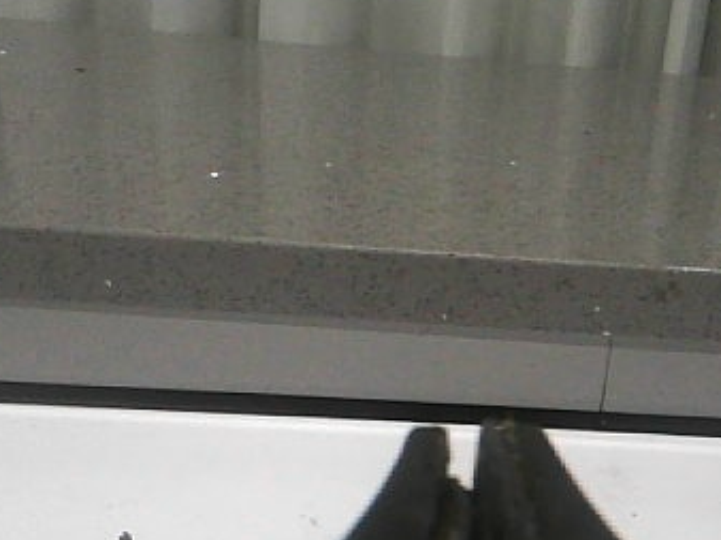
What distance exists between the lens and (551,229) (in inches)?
22.11

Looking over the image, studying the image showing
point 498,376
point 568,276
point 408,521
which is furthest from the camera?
point 498,376

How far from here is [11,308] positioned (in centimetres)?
54.9

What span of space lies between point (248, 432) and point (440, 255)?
0.433 ft

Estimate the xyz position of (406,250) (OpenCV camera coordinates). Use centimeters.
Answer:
(2.3, -1.0, 52.0)

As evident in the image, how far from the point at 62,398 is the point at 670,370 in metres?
0.319

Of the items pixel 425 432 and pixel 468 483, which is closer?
pixel 425 432

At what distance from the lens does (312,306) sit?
0.533 metres

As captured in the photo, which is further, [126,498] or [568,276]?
[568,276]

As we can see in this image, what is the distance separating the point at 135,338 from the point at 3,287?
0.219ft

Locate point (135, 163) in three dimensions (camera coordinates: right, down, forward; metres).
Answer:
(-0.132, -0.063, 0.639)

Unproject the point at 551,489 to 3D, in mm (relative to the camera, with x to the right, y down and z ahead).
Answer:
(18, 21, 100)

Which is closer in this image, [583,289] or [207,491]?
[207,491]

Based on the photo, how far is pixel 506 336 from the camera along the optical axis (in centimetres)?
54.1

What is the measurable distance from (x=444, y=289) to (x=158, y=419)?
0.160 meters

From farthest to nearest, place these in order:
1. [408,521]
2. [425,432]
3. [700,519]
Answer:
1. [700,519]
2. [425,432]
3. [408,521]

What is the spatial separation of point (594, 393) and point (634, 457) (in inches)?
1.71

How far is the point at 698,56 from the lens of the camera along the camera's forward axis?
975 millimetres

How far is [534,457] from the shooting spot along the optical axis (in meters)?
0.108

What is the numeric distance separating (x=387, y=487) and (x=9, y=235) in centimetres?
45.6

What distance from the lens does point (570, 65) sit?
995mm

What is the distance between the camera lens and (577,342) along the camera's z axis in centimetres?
54.1

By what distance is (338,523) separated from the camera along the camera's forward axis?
0.465 meters
